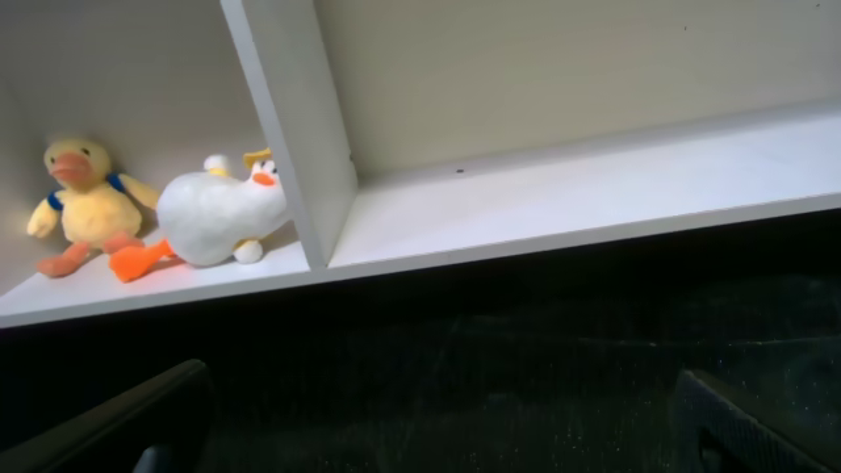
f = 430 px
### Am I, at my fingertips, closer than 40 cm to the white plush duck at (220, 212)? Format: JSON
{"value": true}

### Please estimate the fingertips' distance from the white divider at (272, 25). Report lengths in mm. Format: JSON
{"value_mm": 271}

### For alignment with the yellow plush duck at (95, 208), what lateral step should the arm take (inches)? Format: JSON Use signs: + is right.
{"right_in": -12.6}

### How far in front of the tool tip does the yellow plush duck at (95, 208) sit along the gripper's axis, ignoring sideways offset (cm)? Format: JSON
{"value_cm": 30.4}

